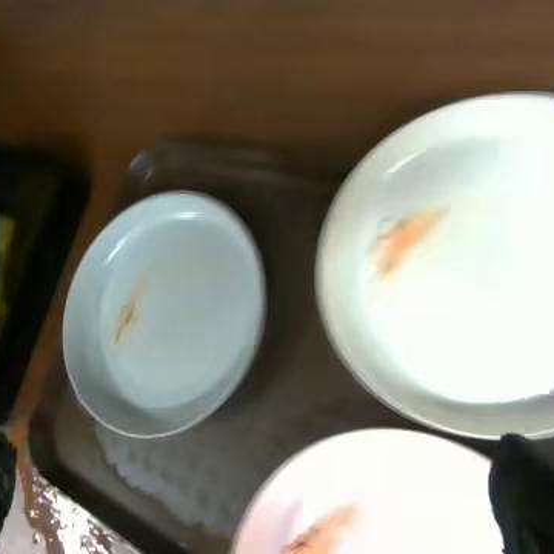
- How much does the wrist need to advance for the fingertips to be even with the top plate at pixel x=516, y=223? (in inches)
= 8.1
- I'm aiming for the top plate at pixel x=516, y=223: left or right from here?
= right
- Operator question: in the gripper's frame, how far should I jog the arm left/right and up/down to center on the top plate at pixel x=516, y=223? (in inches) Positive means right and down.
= [6.1, 0.9]
